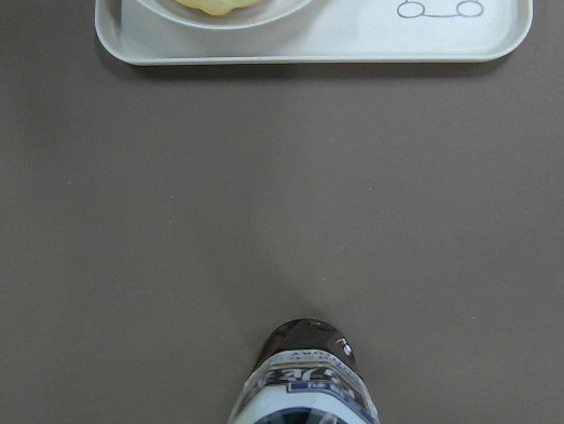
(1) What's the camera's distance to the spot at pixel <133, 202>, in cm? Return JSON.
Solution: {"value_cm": 36.1}
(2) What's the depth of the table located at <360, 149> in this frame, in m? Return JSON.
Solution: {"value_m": 0.355}
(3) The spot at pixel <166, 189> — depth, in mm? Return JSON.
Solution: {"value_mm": 360}
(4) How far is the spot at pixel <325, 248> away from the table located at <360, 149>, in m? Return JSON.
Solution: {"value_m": 0.075}
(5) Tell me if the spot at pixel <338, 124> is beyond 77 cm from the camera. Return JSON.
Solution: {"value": false}
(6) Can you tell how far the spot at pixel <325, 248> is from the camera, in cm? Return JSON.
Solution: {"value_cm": 35.1}
